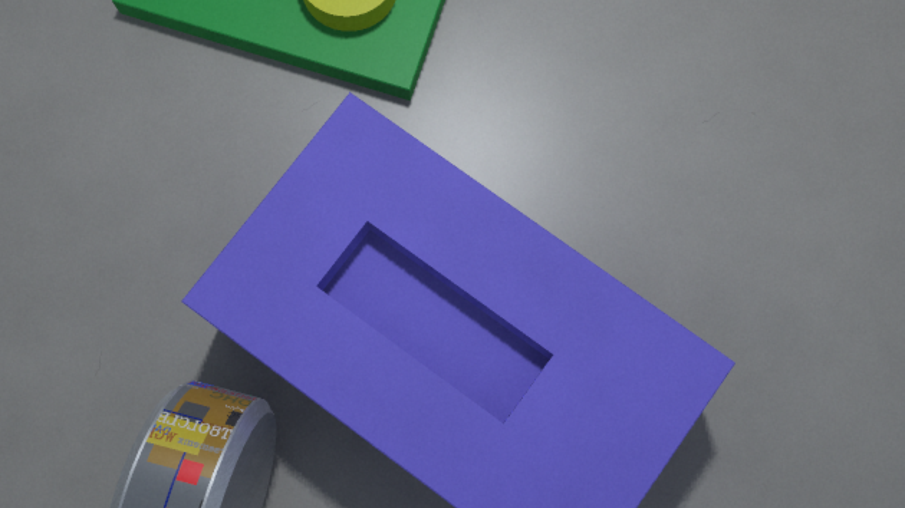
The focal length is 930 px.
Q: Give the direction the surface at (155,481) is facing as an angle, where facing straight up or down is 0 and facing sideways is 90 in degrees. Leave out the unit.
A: 7
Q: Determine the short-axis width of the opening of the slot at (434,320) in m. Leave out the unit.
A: 0.031
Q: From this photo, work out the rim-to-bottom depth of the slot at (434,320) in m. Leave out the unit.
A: 0.013
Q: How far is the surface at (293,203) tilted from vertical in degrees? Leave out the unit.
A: 90
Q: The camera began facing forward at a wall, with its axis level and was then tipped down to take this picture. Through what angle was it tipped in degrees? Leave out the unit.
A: 76
